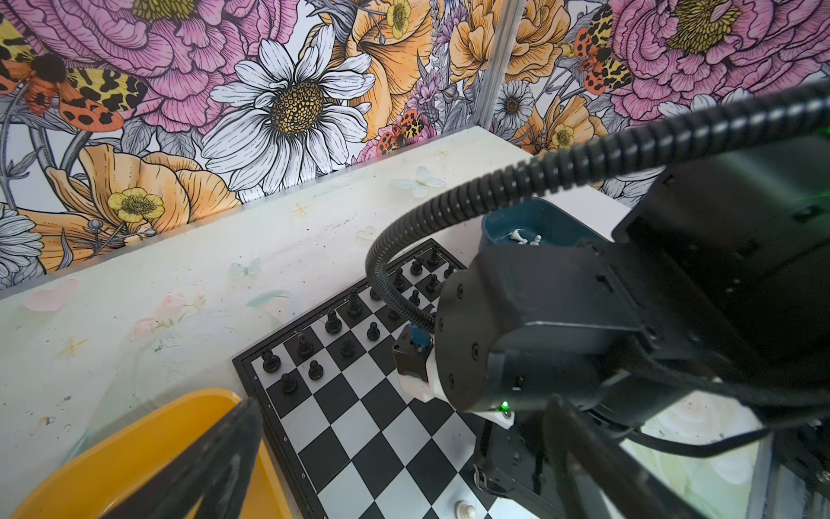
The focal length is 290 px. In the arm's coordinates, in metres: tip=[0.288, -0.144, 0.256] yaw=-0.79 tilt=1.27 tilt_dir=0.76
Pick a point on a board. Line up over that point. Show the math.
Board: pixel (373, 451)
Going straight down, the gripper lands at: (383, 518)
Offset right in the picture ≈ -0.012 m
Offset up in the picture ≈ 0.044 m
Picture right, in the arm's axes = (cos(yaw), sin(yaw)) = (cos(-0.79), sin(-0.79)) = (0.704, -0.710)
Picture up, in the arm's axes = (-sin(yaw), cos(yaw)) = (0.710, 0.704)
Move = offset right × picture right + offset up × picture up = -0.012 × (0.704, -0.710) + 0.044 × (0.710, 0.704) = (0.023, 0.039) m
New position = tip + move = (0.288, -0.144) + (0.023, 0.039) = (0.311, -0.105) m
Length of the move = √(0.023² + 0.039²) = 0.045 m
Lined up before moving (within 0.02 m)? 0.045 ≥ 0.02, so no
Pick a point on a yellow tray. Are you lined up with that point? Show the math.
Yellow tray: pixel (110, 471)
Going straight down, the gripper lands at: (383, 518)
Offset right in the picture ≈ -0.226 m
Offset up in the picture ≈ 0.025 m
Picture right, in the arm's axes = (cos(yaw), sin(yaw)) = (cos(-0.79), sin(-0.79)) = (0.704, -0.710)
Picture up, in the arm's axes = (-sin(yaw), cos(yaw)) = (0.710, 0.704)
Move = offset right × picture right + offset up × picture up = -0.226 × (0.704, -0.710) + 0.025 × (0.710, 0.704) = (-0.141, 0.178) m
New position = tip + move = (0.288, -0.144) + (-0.141, 0.178) = (0.147, 0.034) m
Length of the move = √((-0.141)² + 0.178²) = 0.227 m
Lined up (within 0.02 m)? 0.227 ≥ 0.02, so no
